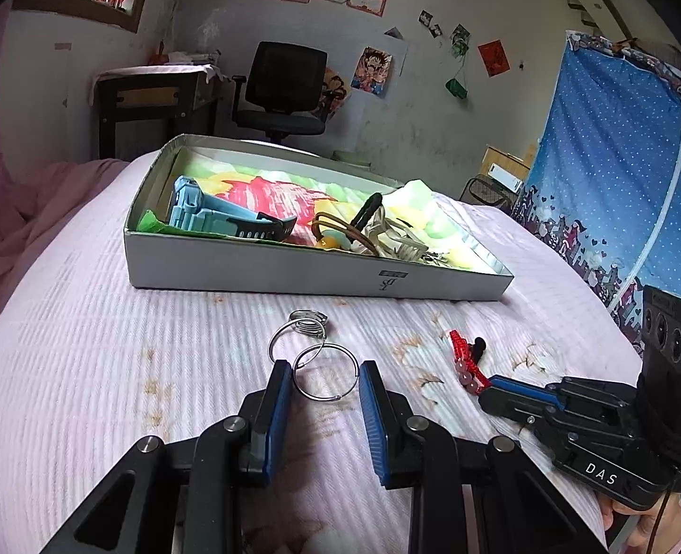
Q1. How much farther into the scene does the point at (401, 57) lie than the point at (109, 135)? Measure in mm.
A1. approximately 1065 millimeters

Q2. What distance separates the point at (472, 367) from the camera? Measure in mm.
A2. approximately 161 millimeters

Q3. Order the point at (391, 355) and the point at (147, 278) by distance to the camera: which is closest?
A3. the point at (147, 278)

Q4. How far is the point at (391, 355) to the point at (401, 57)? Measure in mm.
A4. approximately 2384 millimeters

